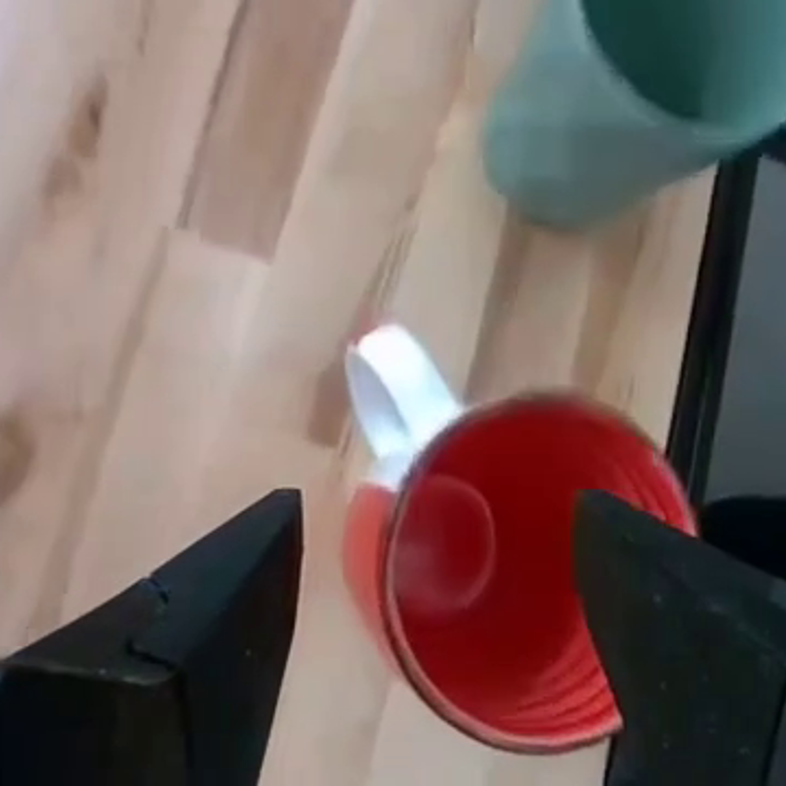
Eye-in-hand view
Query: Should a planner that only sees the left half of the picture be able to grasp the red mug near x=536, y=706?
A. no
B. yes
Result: A.
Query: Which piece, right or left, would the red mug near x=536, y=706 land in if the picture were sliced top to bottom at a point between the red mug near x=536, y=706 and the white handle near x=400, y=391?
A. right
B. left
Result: A.
